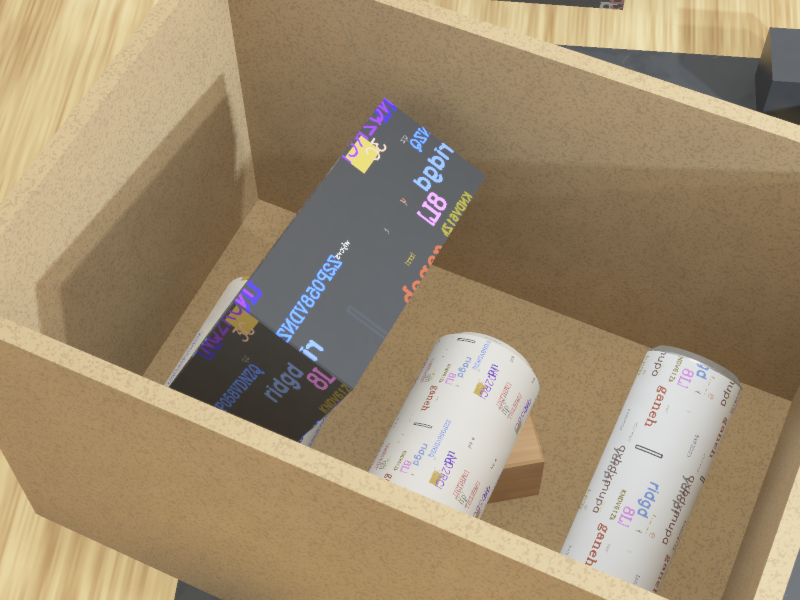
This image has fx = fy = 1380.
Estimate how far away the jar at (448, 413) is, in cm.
71.9
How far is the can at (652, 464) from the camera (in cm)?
69.7
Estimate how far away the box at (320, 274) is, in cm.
65.6
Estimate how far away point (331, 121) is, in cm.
80.4
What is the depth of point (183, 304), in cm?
85.4
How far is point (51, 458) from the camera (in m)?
0.696
